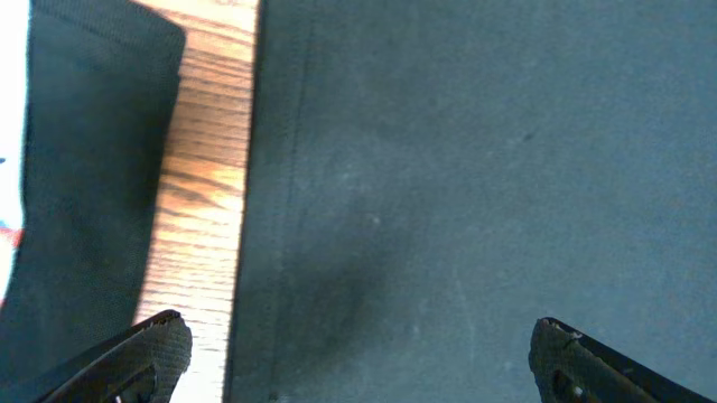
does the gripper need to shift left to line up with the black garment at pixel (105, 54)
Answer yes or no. Yes.
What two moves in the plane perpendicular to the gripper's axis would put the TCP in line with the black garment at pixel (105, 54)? 3.4 in left; 2.5 in up.
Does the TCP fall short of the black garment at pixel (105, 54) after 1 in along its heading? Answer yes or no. Yes.
